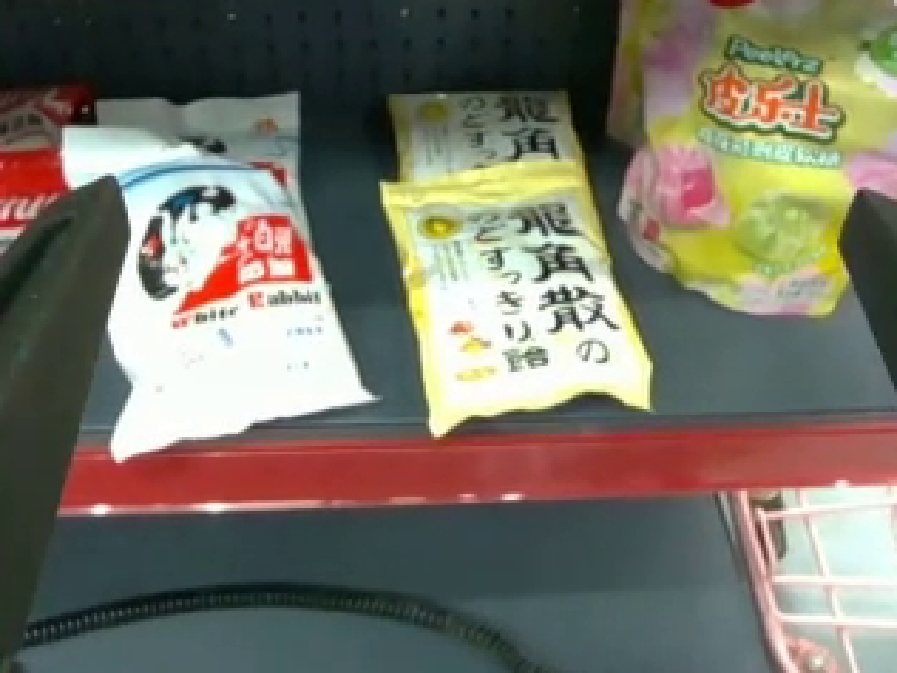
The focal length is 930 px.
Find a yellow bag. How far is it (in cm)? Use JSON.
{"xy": [526, 330], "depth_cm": 52.1}
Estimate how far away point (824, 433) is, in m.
0.518
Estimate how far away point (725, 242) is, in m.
0.545
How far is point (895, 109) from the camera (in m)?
0.465
